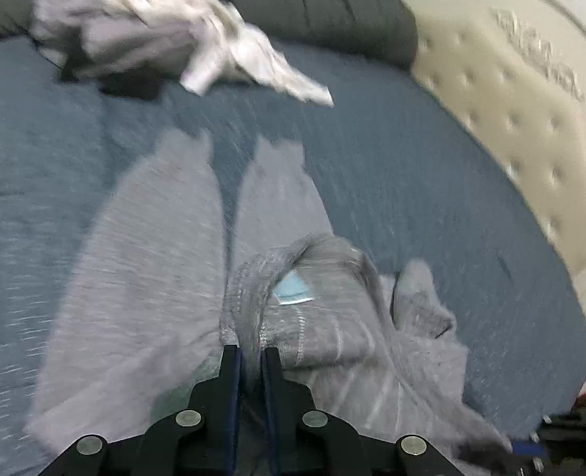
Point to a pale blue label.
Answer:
(291, 290)

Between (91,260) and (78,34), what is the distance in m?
0.416

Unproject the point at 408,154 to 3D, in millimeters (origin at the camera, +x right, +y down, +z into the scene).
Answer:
(240, -174, 623)

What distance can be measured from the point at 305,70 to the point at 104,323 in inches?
27.26

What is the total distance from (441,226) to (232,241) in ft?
1.208

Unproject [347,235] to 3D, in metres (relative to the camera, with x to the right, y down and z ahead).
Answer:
(0.070, -0.003, 0.409)

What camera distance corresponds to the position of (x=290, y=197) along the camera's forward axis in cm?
40.6

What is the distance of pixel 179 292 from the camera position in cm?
27.4

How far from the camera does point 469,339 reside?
0.388 m

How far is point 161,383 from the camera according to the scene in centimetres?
21.3

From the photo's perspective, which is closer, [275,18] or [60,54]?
[60,54]

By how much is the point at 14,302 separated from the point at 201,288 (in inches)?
7.00

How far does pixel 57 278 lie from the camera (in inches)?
9.03

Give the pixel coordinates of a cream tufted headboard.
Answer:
(535, 122)

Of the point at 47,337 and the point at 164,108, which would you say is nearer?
the point at 47,337

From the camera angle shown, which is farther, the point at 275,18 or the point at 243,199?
the point at 275,18

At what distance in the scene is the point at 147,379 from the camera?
211 mm

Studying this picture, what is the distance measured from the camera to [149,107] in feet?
1.365

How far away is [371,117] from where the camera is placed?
0.662m
